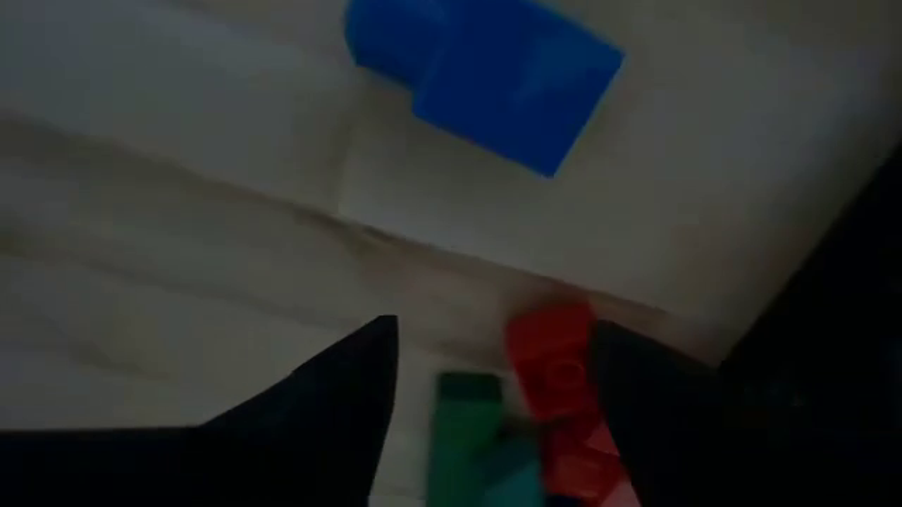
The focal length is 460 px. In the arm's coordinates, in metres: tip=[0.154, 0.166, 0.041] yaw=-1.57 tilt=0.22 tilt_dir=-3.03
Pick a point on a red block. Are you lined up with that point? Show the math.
Red block: at (557, 372)
Where the gripper would land: (483, 232)
Gap right in the image ≈ 0.027 m
Gap up in the image ≈ -0.049 m
Image right, in the arm's axes = (cos(yaw), sin(yaw)) = (cos(-1.57), sin(-1.57)) = (0.001, -1.000)
Image up, in the arm's axes = (-sin(yaw), cos(yaw)) = (1.000, 0.001)
Move = gap right * image right + gap up * image up = 0.027 * (0.001, -1.000) + (-0.049) * (1.000, 0.001) = (-0.049, -0.027) m
Target = tip + move = (0.154, 0.166) + (-0.049, -0.027) = (0.105, 0.139) m
Distance to move = sqrt((-0.049)^2 + (-0.027)^2) = 0.056 m
Lined up (within 0.02 m)? 0.056 >= 0.02, so no
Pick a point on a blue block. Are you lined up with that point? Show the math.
Blue block: at (486, 64)
Where the gripper would land: (483, 232)
Gap right in the image ≈ -0.004 m
Gap up in the image ≈ 0.057 m
Image right, in the arm's axes = (cos(yaw), sin(yaw)) = (cos(-1.57), sin(-1.57)) = (0.001, -1.000)
Image up, in the arm's axes = (-sin(yaw), cos(yaw)) = (1.000, 0.001)
Move = gap right * image right + gap up * image up = -0.004 * (0.001, -1.000) + 0.057 * (1.000, 0.001) = (0.057, 0.004) m
Target = tip + move = (0.154, 0.166) + (0.057, 0.004) = (0.211, 0.170) m
Distance to move = sqrt(0.057^2 + 0.004^2) = 0.057 m
Lined up (within 0.02 m)? 0.057 >= 0.02, so no
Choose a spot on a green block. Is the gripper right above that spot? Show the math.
Green block: at (465, 424)
Where the gripper would land: (483, 232)
Gap right in the image ≈ -0.006 m
Gap up in the image ≈ -0.078 m
Image right, in the arm's axes = (cos(yaw), sin(yaw)) = (cos(-1.57), sin(-1.57)) = (0.001, -1.000)
Image up, in the arm's axes = (-sin(yaw), cos(yaw)) = (1.000, 0.001)
Move = gap right * image right + gap up * image up = -0.006 * (0.001, -1.000) + (-0.078) * (1.000, 0.001) = (-0.078, 0.006) m
Target = tip + move = (0.154, 0.166) + (-0.078, 0.006) = (0.076, 0.172) m
Distance to move = sqrt((-0.078)^2 + 0.006^2) = 0.078 m
Lined up (within 0.02 m)? 0.078 >= 0.02, so no
